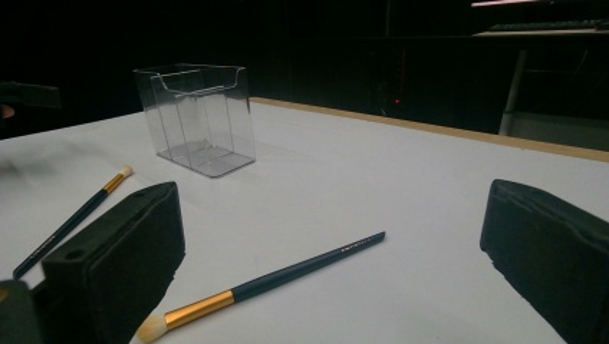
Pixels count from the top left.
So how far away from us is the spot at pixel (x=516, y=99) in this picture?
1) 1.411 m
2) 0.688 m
1
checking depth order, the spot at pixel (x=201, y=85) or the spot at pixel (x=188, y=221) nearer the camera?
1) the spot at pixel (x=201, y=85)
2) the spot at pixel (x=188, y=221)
2
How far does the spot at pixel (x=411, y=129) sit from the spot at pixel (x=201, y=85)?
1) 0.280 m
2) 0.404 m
1
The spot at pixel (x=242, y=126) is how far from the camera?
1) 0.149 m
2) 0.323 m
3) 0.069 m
2
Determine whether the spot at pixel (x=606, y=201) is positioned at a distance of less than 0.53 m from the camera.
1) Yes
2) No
1
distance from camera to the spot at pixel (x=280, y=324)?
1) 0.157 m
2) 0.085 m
1
